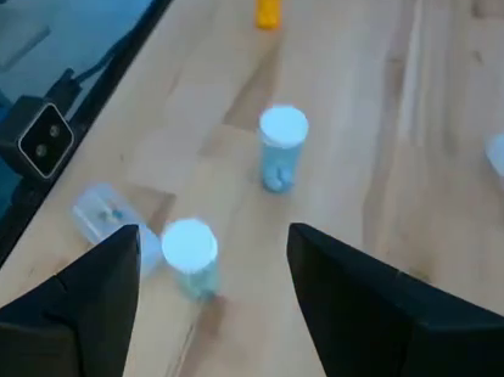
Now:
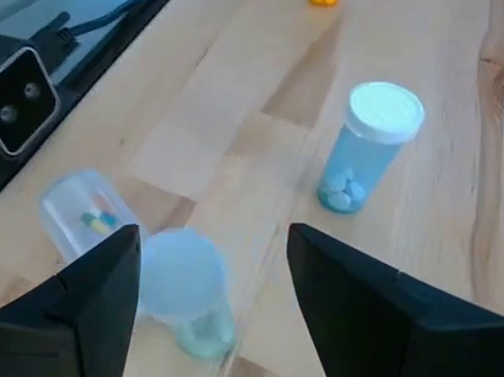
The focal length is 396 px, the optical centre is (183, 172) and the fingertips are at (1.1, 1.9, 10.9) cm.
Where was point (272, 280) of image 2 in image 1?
[233, 243]
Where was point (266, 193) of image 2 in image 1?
[227, 183]
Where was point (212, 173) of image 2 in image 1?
[188, 173]
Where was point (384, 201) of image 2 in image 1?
[304, 181]
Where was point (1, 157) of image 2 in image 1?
[39, 180]
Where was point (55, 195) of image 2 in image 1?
[80, 202]
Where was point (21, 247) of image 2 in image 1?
[61, 240]
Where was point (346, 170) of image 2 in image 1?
[277, 162]
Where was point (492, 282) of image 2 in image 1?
[379, 231]
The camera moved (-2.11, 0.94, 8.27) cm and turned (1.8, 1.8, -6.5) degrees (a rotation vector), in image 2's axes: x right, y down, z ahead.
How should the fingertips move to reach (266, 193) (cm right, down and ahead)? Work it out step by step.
In image 1: (227, 183)
Lens distortion: small
Without the rotation = (227, 183) rotated by (-1.8, -1.8, 6.5) degrees = (212, 200)
Shift in x = 212 − 266 = -54 px
Pixels from centre = 212 − 183 = 29 px
Depth = (focal length × move right − pixels from centre × move ahead) ÷ shift = (396 × (-2.11) − 29 × 8.27) ÷ (-54) = (-835.56 − 239.83) ÷ (-54) = -1075.39 ÷ (-54) = 19.9 cm
Right of the camera = (x − centre x) × depth ÷ focal length = (266 − 183) × 19.9 ÷ 396 = 4.2 cm
Down from the camera = (y − centre y) × depth ÷ focal length = (193 − 172) × 19.9 ÷ 396 = 1.1 cm
Offset = (right, down, depth) − fingertips = (4.2, 1.1, 19.9) − (1.1, 1.9, 10.9) = (3.1, -0.8, 9.0) cm
Between the fingers? no
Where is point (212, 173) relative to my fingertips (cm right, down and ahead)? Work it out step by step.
In image 1: (188, 173)
Lens distortion: small
Without the rotation = (188, 173) rotated by (-1.8, -1.8, 6.5) degrees = (175, 185)
Shift in x = 175 − 212 = -37 px
Pixels from centre = 175 − 183 = -8 px
Depth = (focal length × move right − pixels from centre × move ahead) ÷ shift = (396 × (-2.11) − (-8) × 8.27) ÷ (-37) = (-835.56 − (-66.16)) ÷ (-37) = -769.4 ÷ (-37) = 20.8 cm
Right of the camera = (x − centre x) × depth ÷ focal length = (212 − 183) × 20.8 ÷ 396 = 1.5 cm
Down from the camera = (y − centre y) × depth ÷ focal length = (173 − 172) × 20.8 ÷ 396 = 0.1 cm
Offset = (right, down, depth) − fingertips = (1.5, 0.1, 20.8) − (1.1, 1.9, 10.9) = (0.4, -1.8, 9.9) cm
Between the fingers? no
